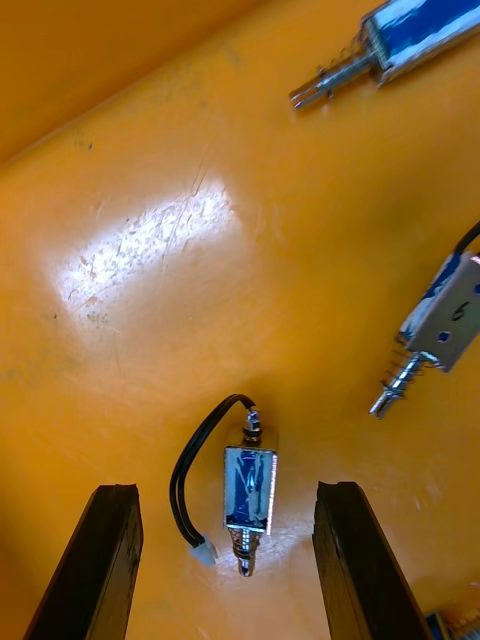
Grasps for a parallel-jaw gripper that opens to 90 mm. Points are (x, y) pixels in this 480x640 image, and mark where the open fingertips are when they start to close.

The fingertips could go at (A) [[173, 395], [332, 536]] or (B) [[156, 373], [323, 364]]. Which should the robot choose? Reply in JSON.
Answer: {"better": "A", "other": "misses"}

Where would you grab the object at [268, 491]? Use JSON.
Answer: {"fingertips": [[197, 485], [309, 496]]}

